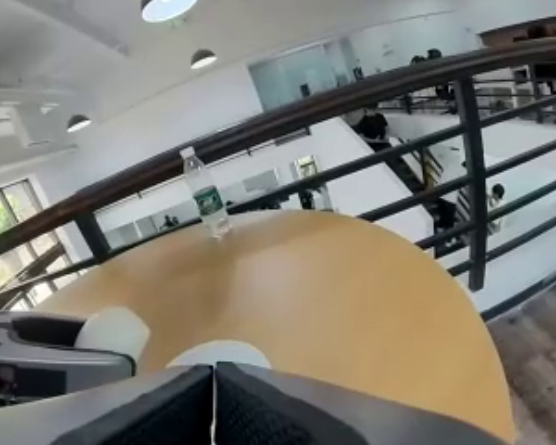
1. Tell which is farther away: the surface at (230, 247) or the cup at pixel (119, 334). Return JSON.
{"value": "surface at (230, 247)"}
2. How much distance lies between the surface at (164, 245) and the cup at pixel (119, 334), point to point, in meters? No need to be exact. Return JSON.
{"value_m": 0.61}
3. Of the surface at (158, 275) and the surface at (164, 245), which has the smaller depth? Return JSON.
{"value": "surface at (158, 275)"}
4. Out of the surface at (297, 8) and the surface at (373, 227), which is closer in? Return JSON.
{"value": "surface at (373, 227)"}
5. Please tell me the depth of the surface at (366, 26) as seen from the camera. [meters] No need to be exact. Return JSON.
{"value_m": 6.28}
6. For this image, determine the depth of the surface at (76, 251). [meters] No need to be exact. Return JSON.
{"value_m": 5.42}
